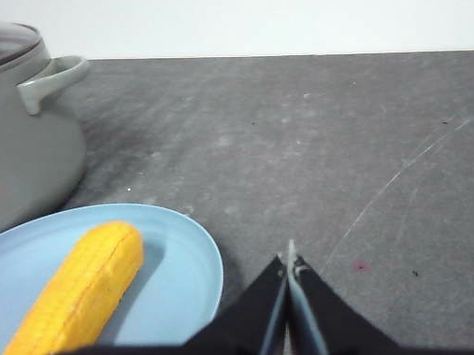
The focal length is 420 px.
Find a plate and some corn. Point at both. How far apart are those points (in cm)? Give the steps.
Plate: pixel (170, 301), depth ≈ 27.9 cm
Corn: pixel (70, 313), depth ≈ 23.1 cm
Difference across the image ≈ 4.1 cm
Depth difference = 27.9 - 23.1 = 4.8 cm
Distance = √(difference across the image² + depth difference²) = √(4.1² + 4.8²) = 6.3 cm
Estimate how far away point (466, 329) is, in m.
0.252
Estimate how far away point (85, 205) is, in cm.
39.0
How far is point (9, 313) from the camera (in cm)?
27.6
